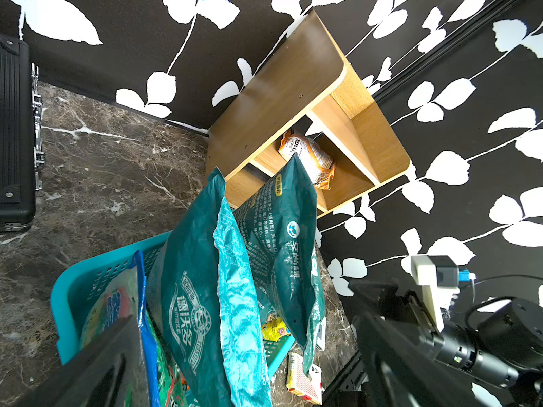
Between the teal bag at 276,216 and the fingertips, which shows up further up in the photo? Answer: the teal bag at 276,216
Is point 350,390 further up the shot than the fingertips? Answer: no
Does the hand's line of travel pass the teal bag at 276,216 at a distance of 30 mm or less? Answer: no
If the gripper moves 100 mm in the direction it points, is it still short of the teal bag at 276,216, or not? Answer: yes
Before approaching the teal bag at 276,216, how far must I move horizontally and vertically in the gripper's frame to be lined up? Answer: 32 mm right and 54 mm down
